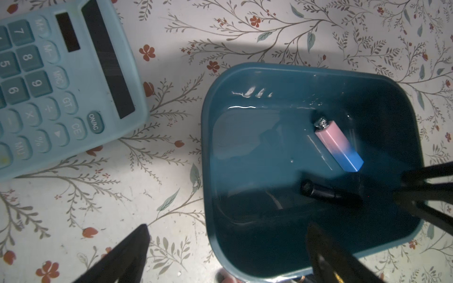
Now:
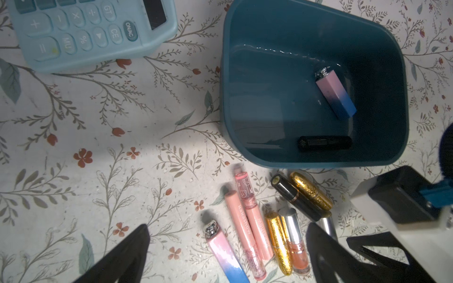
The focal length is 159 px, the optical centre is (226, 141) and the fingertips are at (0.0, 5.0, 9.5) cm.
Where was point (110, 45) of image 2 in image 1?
[71, 143]
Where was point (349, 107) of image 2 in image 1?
[354, 160]
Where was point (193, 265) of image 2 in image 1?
out of view
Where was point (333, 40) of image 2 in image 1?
[330, 91]
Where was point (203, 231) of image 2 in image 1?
out of view
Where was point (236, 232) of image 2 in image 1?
out of view
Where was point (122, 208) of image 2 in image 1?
out of view
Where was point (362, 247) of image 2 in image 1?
out of view
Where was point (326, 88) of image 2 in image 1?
[327, 140]
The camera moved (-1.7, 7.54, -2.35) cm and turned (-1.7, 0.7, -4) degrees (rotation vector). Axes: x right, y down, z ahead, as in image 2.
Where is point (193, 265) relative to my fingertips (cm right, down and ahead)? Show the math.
In image 1: out of view, so can't triangulate
Depth by eye ≈ 18.4 cm
Right of the camera ≈ -3.8 cm
Down from the camera ≈ 13.5 cm
Offset = (right, down, depth) − fingertips = (-3.8, 13.5, 18.4) − (0.0, 5.0, 9.5) = (-3.8, 8.5, 8.9) cm
Would closing now pinch that exact spot? no
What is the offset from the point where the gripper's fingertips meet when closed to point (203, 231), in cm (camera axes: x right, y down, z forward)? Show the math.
In image 1: out of view, so can't triangulate
Depth by eye ≈ 17.9 cm
Right of the camera ≈ -2.6 cm
Down from the camera ≈ 9.5 cm
Offset = (right, down, depth) − fingertips = (-2.6, 9.5, 17.9) − (0.0, 5.0, 9.5) = (-2.6, 4.5, 8.4) cm
Would closing now pinch that exact spot? no
